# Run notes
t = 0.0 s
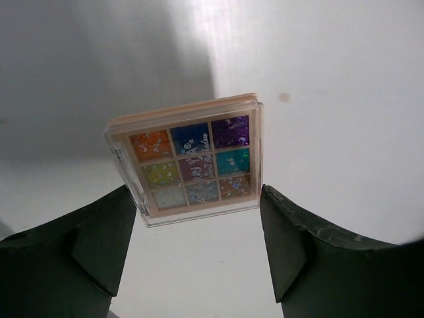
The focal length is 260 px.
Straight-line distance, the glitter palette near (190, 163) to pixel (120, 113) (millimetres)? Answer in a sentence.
That's roughly 59 millimeters.

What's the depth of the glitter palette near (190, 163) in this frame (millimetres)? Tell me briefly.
119 millimeters, roughly.

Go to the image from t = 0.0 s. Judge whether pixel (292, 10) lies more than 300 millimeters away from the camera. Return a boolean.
false

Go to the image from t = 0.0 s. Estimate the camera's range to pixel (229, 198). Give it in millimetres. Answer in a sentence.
The depth is 138 millimeters.

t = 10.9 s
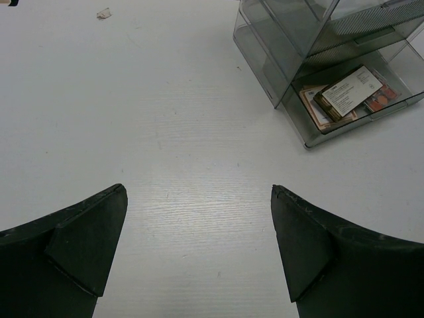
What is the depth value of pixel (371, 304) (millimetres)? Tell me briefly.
62 millimeters from the camera.

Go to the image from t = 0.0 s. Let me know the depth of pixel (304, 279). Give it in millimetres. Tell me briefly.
About 80 millimeters from the camera.

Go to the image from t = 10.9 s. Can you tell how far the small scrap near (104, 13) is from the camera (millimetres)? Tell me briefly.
Estimated at 471 millimeters.

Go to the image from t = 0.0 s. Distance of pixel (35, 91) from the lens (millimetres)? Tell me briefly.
About 130 millimeters from the camera.

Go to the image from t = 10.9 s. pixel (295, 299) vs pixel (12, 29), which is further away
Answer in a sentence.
Pixel (12, 29) is deeper.

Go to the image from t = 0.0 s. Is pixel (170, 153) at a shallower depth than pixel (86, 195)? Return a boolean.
true

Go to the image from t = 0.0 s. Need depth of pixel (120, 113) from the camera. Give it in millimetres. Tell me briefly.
Roughly 149 millimeters from the viewpoint.

